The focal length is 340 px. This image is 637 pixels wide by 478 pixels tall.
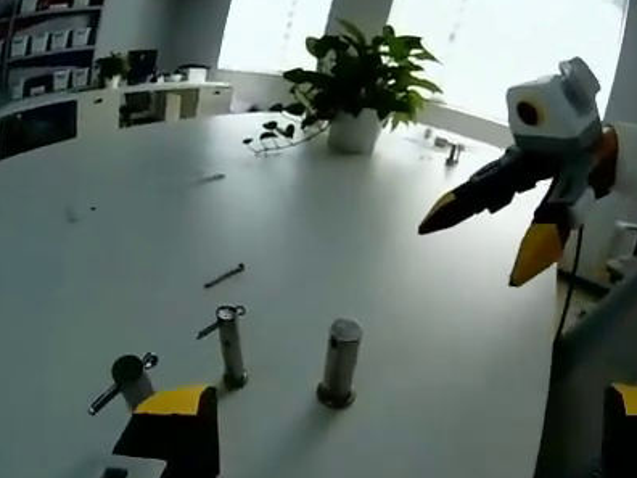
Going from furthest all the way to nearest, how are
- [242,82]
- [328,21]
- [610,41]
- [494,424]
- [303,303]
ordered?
1. [242,82]
2. [328,21]
3. [610,41]
4. [303,303]
5. [494,424]

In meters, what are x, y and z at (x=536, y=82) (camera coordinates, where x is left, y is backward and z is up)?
(-0.170, -0.215, 0.132)

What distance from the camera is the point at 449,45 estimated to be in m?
2.125

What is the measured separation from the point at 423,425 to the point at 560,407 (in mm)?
143

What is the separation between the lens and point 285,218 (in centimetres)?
47.7

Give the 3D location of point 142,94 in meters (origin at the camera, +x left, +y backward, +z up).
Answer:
(2.319, -3.598, 1.743)

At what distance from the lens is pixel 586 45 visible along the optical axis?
4.901ft

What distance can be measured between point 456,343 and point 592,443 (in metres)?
0.155

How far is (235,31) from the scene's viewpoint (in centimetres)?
353.0

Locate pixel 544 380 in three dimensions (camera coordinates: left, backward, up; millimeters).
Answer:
(-194, -235, -130)

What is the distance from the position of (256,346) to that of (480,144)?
5.737 ft

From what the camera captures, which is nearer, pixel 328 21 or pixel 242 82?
pixel 328 21

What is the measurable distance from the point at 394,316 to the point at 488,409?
0.126 m

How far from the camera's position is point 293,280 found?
347 mm

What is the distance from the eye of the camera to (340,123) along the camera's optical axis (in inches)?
33.18

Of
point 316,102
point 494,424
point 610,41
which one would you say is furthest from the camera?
point 610,41

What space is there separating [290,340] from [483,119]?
2.373m

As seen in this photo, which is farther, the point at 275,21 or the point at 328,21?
the point at 275,21

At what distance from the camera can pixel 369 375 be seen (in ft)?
0.800

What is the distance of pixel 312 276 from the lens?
1.172ft

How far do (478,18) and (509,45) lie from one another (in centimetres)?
32.3

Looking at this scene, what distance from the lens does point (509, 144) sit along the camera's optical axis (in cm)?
204.7

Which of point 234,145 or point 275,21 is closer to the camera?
point 234,145
